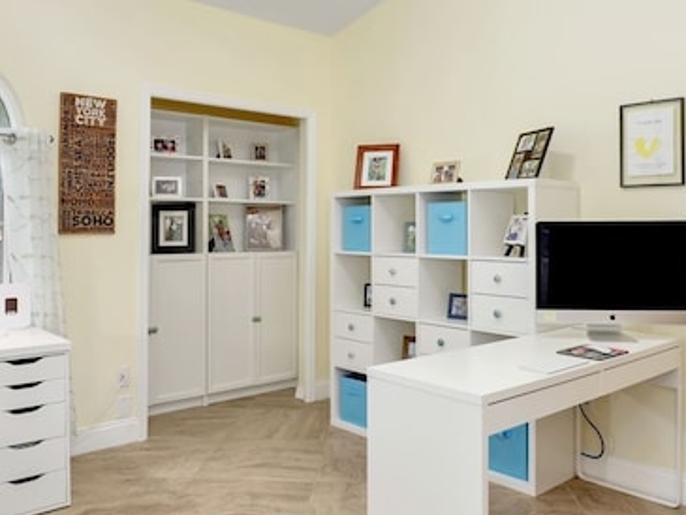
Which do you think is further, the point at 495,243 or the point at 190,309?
the point at 190,309

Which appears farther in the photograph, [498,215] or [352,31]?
[352,31]

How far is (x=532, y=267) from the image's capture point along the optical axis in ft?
10.1

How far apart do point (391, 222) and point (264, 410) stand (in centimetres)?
153

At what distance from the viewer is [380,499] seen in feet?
7.48

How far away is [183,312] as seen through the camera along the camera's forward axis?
421 centimetres

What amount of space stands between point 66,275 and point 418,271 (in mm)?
1928

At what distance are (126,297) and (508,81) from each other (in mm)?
2475

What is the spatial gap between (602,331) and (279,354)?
237 cm

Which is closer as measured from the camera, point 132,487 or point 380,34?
point 132,487

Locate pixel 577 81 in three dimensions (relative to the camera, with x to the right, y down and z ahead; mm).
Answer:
(1194, -904, 3266)

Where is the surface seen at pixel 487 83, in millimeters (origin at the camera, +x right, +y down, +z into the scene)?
(824, -1002, 3630)

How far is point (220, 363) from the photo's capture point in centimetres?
441

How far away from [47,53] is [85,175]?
672 millimetres

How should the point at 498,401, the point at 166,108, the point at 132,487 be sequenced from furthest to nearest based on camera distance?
the point at 166,108 > the point at 132,487 > the point at 498,401

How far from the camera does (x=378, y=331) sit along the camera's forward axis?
389cm

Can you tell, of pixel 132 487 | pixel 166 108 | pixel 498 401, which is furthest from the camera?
pixel 166 108

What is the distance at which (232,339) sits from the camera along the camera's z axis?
4.46 m

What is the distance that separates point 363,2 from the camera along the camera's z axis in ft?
13.6

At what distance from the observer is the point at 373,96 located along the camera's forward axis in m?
4.28

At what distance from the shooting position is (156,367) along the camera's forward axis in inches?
162

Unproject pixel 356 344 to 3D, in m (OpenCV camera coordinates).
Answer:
(0.07, 0.53, 3.97)

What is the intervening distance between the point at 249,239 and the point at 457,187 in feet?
6.07
